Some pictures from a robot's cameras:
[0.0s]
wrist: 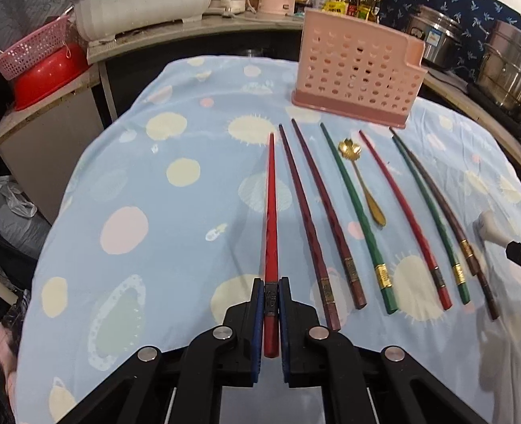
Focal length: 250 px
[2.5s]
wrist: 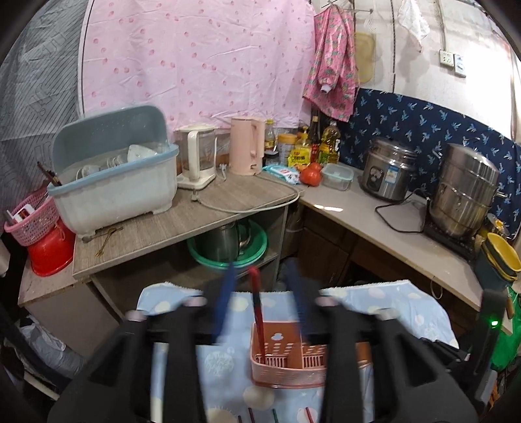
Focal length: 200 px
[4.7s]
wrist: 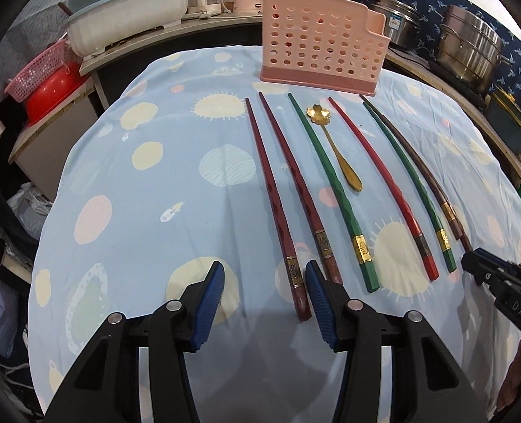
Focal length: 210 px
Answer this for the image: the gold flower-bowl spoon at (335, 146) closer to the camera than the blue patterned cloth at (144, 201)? No
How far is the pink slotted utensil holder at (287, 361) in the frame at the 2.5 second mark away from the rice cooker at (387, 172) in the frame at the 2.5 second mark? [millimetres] Approximately 788 millimeters
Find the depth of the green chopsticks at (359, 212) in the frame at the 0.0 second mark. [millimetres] Approximately 211 millimeters
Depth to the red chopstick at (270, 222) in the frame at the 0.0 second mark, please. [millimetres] Approximately 179 millimeters
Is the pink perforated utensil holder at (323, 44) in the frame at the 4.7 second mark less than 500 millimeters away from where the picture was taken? Yes
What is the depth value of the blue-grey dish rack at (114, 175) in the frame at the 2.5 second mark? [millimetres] Approximately 387 millimeters
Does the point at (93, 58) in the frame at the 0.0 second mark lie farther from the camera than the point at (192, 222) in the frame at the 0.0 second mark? Yes
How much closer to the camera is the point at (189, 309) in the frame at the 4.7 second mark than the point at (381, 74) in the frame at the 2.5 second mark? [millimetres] 755 millimeters
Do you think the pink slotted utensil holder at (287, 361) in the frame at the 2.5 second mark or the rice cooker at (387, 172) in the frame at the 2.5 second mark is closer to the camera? The pink slotted utensil holder
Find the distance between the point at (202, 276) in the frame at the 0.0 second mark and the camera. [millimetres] Approximately 166 millimeters
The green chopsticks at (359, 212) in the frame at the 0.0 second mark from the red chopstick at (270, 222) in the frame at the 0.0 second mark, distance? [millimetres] Approximately 88 millimeters
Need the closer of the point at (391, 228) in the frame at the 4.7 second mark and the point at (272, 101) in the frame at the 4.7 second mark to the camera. The point at (391, 228) in the frame at the 4.7 second mark
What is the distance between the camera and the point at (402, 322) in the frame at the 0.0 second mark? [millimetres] Approximately 150 millimeters
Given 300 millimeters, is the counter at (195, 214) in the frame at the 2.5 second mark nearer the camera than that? No
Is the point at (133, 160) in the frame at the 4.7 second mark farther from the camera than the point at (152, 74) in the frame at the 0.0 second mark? No
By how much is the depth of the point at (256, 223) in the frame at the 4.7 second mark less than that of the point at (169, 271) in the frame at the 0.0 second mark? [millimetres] 22 millimeters
